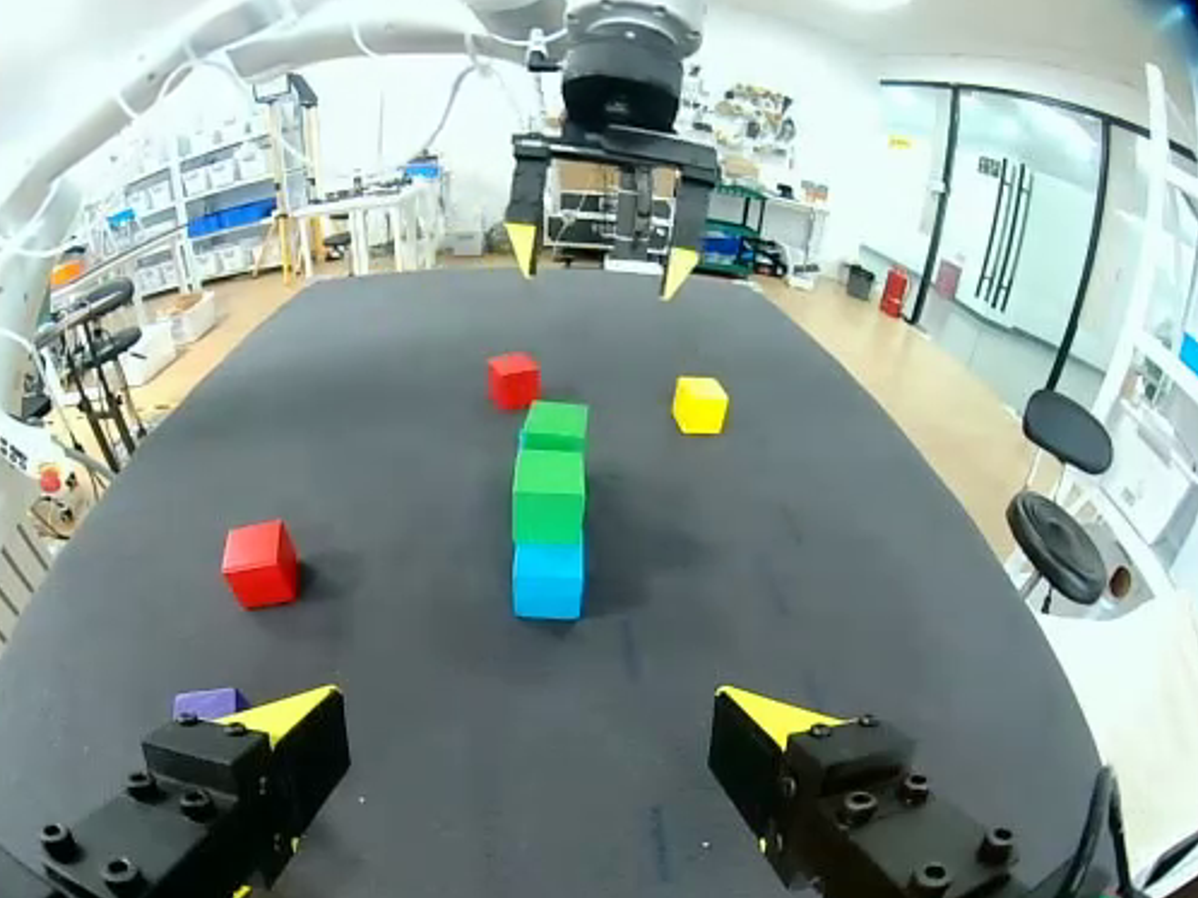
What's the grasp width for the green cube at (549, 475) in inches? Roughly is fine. Approximately 1 inch
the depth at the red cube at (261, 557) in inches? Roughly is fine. Approximately 8 inches
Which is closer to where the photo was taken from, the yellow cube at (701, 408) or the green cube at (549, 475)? The green cube
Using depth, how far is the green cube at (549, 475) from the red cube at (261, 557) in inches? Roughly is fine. Approximately 6 inches
